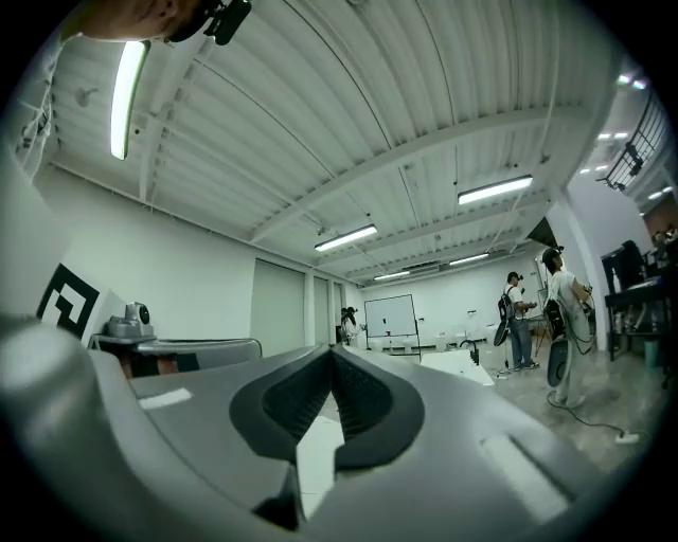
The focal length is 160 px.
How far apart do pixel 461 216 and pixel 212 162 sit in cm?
429.0

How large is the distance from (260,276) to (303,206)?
219.0 cm

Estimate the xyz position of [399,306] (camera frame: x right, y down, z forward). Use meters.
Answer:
(1.579, 0.946, 3.746)

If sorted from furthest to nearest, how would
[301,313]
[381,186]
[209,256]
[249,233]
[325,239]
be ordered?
[301,313]
[325,239]
[249,233]
[209,256]
[381,186]

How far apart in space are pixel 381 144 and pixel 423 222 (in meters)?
2.036

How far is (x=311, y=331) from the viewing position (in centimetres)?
417.4

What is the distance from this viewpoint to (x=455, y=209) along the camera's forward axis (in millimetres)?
2539

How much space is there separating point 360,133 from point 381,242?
8.298 feet

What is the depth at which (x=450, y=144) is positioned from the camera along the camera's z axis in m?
1.194

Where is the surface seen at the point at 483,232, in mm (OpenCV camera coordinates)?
(3898, -949, 3301)

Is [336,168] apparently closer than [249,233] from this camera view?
Yes

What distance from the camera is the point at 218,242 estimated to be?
272.6 cm

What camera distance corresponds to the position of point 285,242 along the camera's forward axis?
139.86 inches

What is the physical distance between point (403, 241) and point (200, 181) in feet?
12.571

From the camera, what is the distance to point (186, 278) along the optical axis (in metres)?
2.153

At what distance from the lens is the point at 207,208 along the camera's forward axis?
2.202 meters

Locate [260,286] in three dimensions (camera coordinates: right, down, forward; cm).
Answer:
(-176.1, 42.2, 351.4)

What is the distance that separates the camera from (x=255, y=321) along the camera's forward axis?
10.546ft

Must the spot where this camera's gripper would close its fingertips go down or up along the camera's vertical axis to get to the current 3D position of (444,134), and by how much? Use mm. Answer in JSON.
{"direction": "up", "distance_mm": 1436}

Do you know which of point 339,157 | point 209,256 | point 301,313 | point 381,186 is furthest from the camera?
point 301,313

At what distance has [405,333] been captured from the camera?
350.1 cm

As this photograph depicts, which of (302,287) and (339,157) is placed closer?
(339,157)

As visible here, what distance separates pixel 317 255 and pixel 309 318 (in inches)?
68.24

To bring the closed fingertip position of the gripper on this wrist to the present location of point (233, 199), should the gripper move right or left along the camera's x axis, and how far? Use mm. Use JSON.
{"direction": "left", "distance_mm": 1588}

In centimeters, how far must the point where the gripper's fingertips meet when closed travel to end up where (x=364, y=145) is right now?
203.6

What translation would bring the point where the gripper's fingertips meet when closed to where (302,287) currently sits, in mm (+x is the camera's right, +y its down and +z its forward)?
(-965, 505, 4473)

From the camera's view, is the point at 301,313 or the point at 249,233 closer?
the point at 249,233
